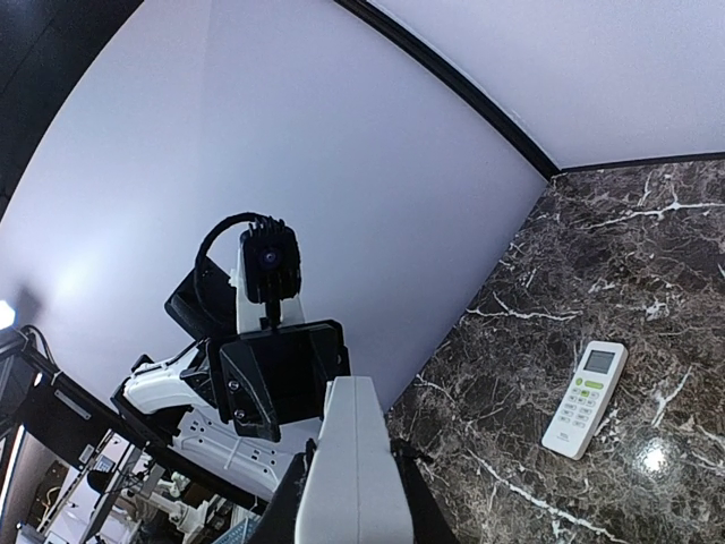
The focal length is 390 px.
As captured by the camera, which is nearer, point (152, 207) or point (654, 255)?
point (654, 255)

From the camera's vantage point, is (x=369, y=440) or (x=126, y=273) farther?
(x=126, y=273)

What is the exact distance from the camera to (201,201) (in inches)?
26.88

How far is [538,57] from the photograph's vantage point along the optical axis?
1.673 ft

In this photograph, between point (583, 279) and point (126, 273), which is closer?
point (583, 279)

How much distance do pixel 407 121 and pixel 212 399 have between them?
613 mm

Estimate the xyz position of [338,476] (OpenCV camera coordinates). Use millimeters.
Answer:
(-3, 41, 71)

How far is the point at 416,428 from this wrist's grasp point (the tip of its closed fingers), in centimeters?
58.6

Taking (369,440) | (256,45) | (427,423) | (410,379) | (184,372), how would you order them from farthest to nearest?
(410,379) → (256,45) → (427,423) → (184,372) → (369,440)

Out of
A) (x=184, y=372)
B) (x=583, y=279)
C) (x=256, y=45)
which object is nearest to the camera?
(x=184, y=372)

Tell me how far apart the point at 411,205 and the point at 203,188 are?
40.2 centimetres

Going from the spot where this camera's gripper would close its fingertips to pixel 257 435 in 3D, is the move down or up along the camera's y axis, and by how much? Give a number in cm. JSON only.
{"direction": "down", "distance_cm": 5.0}

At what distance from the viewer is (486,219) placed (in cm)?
77.4

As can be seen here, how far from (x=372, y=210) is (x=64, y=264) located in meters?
0.645

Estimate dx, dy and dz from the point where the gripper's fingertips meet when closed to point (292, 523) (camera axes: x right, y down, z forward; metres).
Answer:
(-0.011, -0.006, -0.033)

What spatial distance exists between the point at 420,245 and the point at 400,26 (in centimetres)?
45.6

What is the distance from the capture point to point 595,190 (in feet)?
1.893

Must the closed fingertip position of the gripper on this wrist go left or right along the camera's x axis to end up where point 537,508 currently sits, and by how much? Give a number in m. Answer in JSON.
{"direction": "right", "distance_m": 0.047}

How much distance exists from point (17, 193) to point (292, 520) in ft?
3.007

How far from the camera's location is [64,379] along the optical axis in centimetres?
66.3

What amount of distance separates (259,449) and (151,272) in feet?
1.285

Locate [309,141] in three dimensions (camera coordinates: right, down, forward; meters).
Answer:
(-0.079, -0.248, 0.702)

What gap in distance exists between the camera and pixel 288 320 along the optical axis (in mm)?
279

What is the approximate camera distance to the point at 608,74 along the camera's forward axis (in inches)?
16.76

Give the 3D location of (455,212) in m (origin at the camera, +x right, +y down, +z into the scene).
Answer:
(0.211, -0.122, 0.762)

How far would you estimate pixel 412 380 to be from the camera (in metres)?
0.740

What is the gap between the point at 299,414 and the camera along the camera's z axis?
26.7cm
